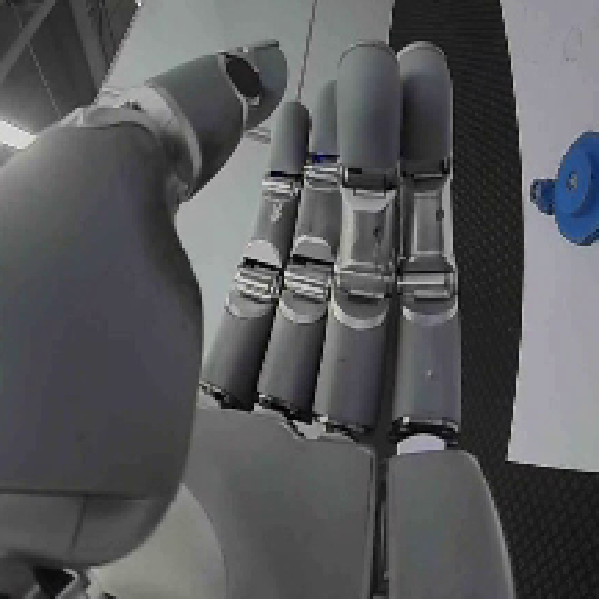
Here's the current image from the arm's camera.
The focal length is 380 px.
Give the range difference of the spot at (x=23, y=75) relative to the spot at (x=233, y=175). 0.74m.
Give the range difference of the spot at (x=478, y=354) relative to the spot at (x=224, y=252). -0.82m.
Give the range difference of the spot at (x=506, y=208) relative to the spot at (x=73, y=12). -1.85m.
